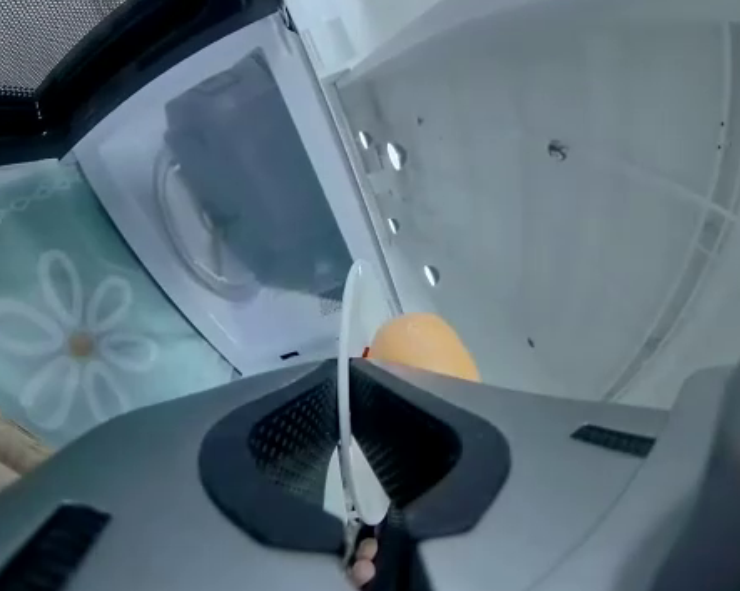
[request] Where along the depth axis is the spot at <214, 381>, counting from the camera? Roughly is fine. Don't use digits.
[reply] Twenty-eight centimetres.
[request] The spot at <134, 363> — depth? Roughly is fine. Don't use digits.
[reply] Eighteen centimetres.
[request] closer one? the spot at <142, 353> / the spot at <376, 374>
[reply] The spot at <376, 374>.
[request] Please report the distance between the lens and the spot at <186, 276>. Roughly is fine. Don't use digits.
[reply] Twenty-three centimetres.
[request] depth check: the spot at <202, 326> vs the spot at <273, 356>, which is farther
[reply] The spot at <273, 356>.
[request] The spot at <202, 326> to the spot at <134, 363>, how far? Roughly is fine. Don't use digits.
[reply] Nine centimetres.
